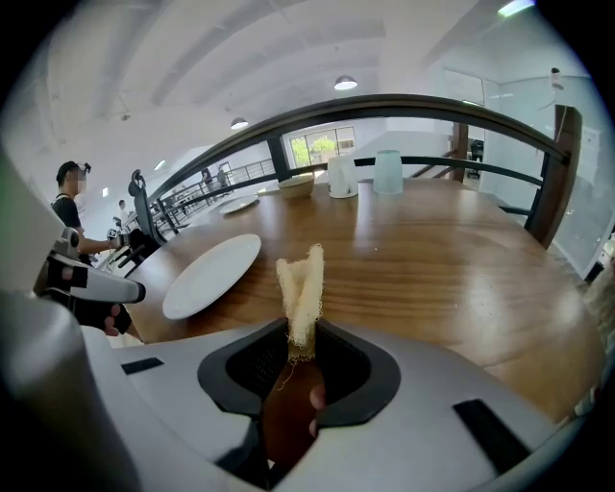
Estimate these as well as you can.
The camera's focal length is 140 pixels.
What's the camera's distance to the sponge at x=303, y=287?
about 116 mm
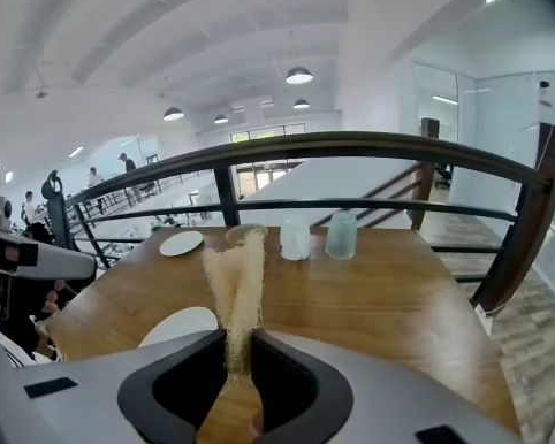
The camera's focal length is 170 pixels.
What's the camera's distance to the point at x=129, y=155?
about 3216 mm
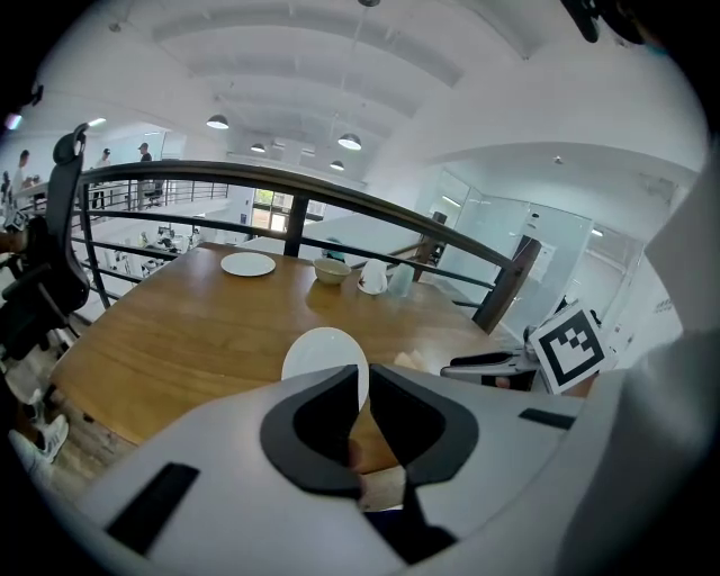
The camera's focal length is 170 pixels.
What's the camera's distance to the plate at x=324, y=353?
about 263 mm
